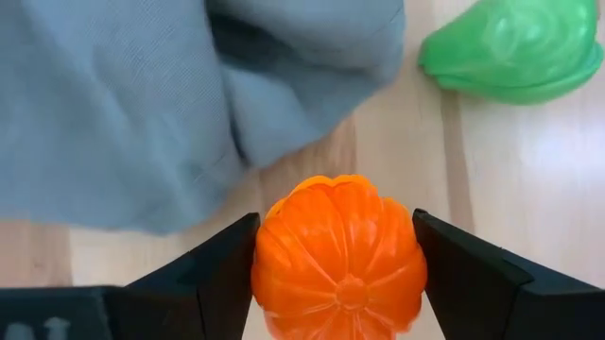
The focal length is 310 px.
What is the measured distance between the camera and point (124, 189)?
0.383ft

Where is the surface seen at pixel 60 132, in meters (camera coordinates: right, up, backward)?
(-0.087, 0.014, -0.107)

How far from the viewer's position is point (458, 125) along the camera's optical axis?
0.148 m

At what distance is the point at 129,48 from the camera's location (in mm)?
84

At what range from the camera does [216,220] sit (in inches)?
5.56

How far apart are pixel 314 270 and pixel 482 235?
0.375 feet

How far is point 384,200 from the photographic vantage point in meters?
0.088

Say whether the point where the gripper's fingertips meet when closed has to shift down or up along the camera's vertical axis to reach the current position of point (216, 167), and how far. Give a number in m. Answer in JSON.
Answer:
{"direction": "up", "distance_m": 0.021}

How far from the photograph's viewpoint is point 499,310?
6.3cm

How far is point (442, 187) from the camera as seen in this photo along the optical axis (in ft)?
0.486

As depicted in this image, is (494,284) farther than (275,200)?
No

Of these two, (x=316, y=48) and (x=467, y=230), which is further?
(x=467, y=230)

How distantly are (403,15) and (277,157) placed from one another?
0.073 meters

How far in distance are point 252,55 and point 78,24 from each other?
57mm

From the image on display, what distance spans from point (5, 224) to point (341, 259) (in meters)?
0.155

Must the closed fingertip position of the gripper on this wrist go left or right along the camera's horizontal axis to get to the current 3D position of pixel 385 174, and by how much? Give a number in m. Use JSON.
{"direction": "right", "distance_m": 0.028}

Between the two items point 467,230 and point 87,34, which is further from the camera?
point 467,230

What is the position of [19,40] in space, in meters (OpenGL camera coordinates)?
(-0.092, 0.043, -0.098)

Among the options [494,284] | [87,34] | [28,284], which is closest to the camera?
[494,284]

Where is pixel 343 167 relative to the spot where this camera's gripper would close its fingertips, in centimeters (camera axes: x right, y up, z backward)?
(0.8, 2.2, -3.5)

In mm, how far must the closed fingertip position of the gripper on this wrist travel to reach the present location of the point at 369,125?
58

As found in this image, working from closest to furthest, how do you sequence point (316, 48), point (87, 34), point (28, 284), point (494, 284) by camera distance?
point (494, 284)
point (87, 34)
point (316, 48)
point (28, 284)

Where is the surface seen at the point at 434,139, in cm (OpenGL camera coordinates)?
(6.2, 1.6, -14.7)

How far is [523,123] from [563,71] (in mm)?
44

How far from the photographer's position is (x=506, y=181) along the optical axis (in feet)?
0.493

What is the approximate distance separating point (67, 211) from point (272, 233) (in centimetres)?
8.9

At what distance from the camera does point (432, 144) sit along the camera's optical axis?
0.483 feet
